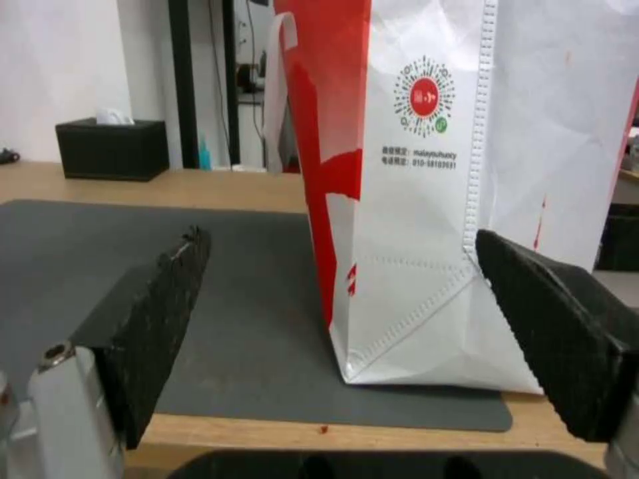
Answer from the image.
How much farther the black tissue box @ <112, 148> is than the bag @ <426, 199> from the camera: 48.5 cm.
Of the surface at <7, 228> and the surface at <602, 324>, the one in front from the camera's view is the surface at <602, 324>.
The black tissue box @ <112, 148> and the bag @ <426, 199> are 75.5 cm apart.
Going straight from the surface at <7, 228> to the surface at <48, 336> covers 31.8 cm.
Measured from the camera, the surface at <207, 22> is 116.9 cm away.
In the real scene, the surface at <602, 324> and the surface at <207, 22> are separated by 133.8 cm, point to point.
